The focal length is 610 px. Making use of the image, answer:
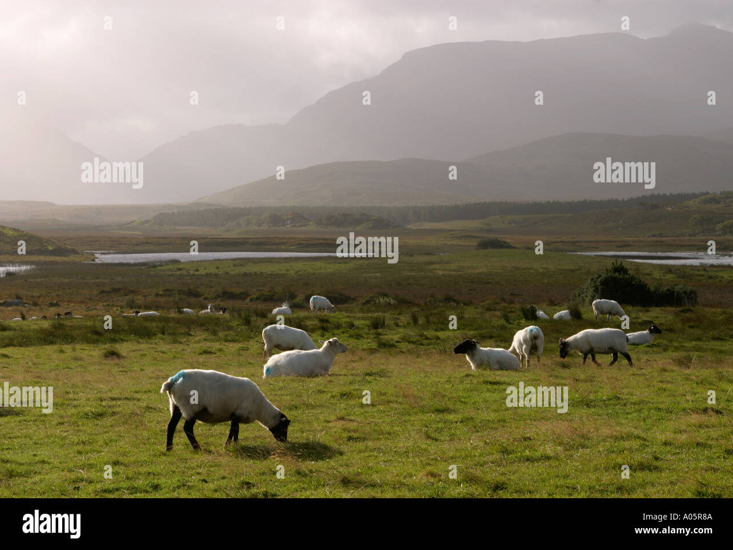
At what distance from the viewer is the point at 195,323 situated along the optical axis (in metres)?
33.1

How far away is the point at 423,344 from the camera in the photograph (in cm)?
2762

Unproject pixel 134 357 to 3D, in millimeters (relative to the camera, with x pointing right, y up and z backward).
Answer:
(-9043, -3215, -23825)

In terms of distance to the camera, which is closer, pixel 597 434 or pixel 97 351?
pixel 597 434

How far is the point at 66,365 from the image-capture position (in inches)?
858

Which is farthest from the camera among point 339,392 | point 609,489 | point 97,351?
point 97,351

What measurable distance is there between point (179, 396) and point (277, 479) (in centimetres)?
274

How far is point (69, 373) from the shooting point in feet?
66.0

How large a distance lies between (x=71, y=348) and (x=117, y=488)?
734 inches

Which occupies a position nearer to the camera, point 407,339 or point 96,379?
point 96,379

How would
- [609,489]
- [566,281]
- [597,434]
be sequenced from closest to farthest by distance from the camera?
1. [609,489]
2. [597,434]
3. [566,281]

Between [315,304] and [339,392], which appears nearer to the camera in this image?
[339,392]

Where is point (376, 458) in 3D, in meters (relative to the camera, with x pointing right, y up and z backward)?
(0.17, -3.18, -10.62)

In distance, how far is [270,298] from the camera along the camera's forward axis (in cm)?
5320

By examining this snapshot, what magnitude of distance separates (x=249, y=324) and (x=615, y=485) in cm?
2554

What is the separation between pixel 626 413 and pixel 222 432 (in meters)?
8.95

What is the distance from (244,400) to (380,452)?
9.01 feet

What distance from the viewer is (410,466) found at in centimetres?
1001

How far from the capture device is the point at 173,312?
41.8m

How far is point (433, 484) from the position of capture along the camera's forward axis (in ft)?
29.9

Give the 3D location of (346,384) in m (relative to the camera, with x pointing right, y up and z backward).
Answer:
(-0.56, -3.13, -17.47)

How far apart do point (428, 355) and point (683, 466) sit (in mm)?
15110

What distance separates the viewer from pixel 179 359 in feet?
76.0
